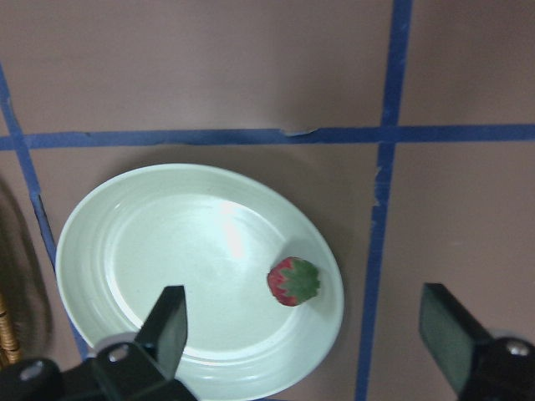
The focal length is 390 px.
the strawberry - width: 3.3 cm
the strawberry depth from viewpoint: 25.3 cm
